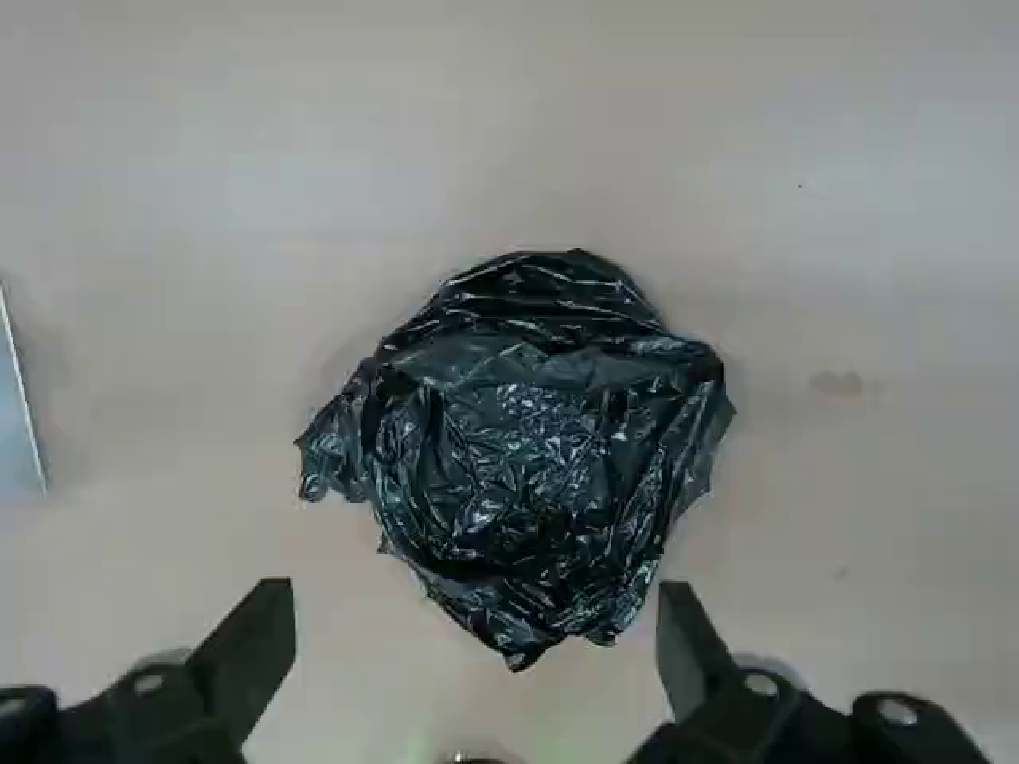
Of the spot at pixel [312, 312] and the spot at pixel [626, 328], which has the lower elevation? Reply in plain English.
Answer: It's the spot at pixel [312, 312].
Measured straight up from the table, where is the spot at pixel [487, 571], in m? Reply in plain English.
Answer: It's 0.031 meters up.
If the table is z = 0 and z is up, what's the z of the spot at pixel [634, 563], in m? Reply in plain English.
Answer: Its height is 0.045 meters.
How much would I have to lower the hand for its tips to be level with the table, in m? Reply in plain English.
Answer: The drop is 0.446 meters.
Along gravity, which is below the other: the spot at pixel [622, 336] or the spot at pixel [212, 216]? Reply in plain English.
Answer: It's the spot at pixel [212, 216].
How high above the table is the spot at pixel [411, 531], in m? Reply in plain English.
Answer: Its height is 0.022 meters.
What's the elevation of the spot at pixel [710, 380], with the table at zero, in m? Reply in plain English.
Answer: Its height is 0.041 meters.
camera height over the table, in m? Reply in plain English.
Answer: The camera is at 0.584 meters.
